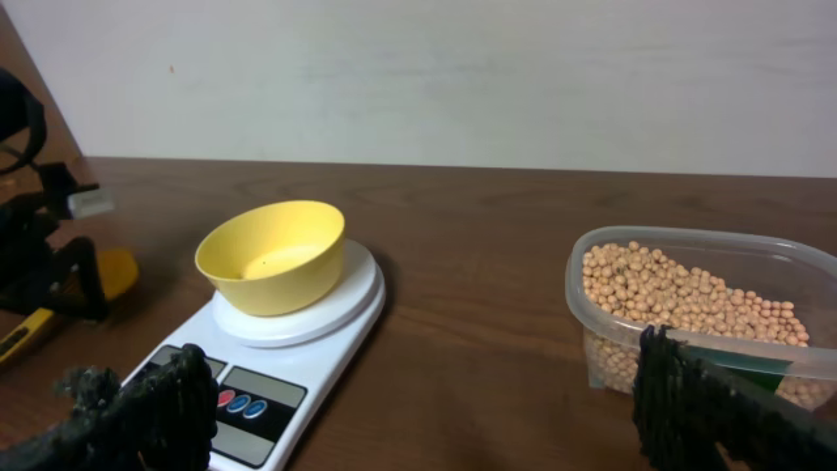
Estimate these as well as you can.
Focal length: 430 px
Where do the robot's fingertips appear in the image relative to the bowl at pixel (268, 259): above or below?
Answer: below
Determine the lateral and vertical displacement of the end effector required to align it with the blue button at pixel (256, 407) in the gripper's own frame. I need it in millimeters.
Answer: 103 mm left and 146 mm down
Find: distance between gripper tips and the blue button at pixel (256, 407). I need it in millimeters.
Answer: approximately 221 mm
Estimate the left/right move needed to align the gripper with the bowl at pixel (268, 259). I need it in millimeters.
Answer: 132 mm left
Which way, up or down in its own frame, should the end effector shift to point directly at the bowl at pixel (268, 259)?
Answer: down
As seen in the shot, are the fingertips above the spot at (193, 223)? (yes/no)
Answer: no
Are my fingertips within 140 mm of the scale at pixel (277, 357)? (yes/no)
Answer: no
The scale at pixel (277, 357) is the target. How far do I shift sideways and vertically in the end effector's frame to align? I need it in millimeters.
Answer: 101 mm left and 139 mm down
